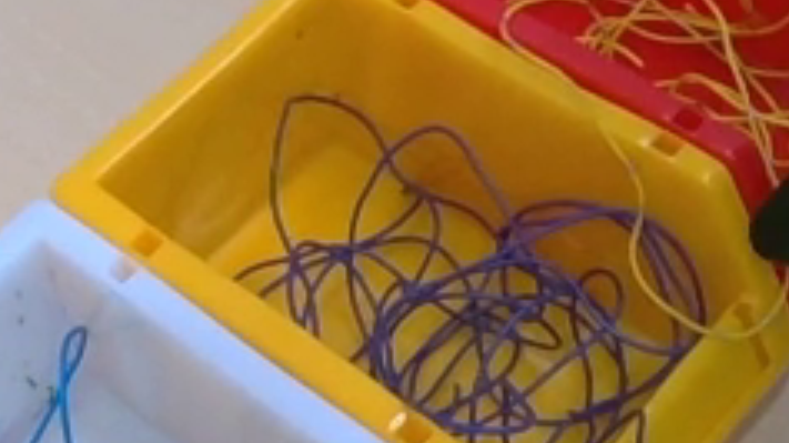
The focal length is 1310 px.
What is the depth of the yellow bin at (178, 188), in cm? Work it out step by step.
True size ≈ 17.8 cm
Edge pixels: (213, 51), (725, 438)
Size in the image = √((725 - 213)² + (438 - 51)²) = 642 px
Depth = focal length · true size / size in the image = 1310 · 17.8 / 642 = 36.3 cm
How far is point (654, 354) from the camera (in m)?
0.387
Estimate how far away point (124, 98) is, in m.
0.468
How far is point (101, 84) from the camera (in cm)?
47.1
